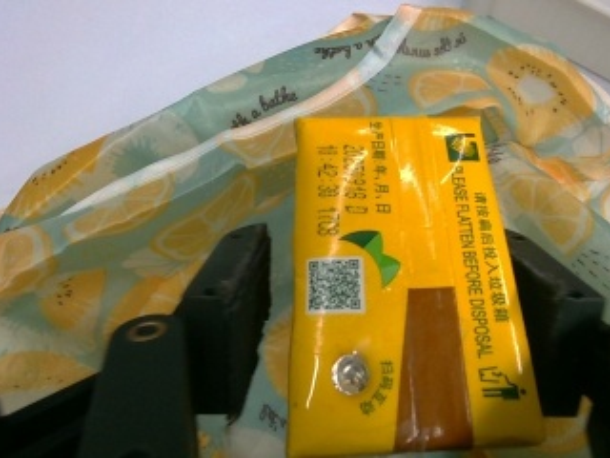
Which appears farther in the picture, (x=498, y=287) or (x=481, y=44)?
(x=481, y=44)

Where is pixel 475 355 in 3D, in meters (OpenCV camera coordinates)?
(0.027, 0.020, 0.063)

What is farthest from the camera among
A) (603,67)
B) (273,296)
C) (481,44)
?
(603,67)

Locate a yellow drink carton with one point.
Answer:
(408,287)

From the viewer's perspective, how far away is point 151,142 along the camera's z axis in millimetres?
141

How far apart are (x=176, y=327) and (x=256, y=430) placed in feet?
0.351

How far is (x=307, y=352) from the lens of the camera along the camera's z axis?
0.063 metres

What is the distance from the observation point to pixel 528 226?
5.13 inches

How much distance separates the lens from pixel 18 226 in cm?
13.6

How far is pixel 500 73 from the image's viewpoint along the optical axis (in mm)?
157

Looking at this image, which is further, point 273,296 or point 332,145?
point 273,296

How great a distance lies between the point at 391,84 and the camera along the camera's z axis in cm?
14.0

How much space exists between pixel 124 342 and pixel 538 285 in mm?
71

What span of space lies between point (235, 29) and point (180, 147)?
0.139 m

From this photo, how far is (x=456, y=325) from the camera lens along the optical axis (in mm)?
75

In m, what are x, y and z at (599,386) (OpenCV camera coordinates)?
(0.048, 0.026, 0.064)

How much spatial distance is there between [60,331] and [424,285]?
0.135 metres

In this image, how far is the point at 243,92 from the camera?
14.6 cm

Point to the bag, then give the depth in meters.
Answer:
(124, 191), 0.131 meters
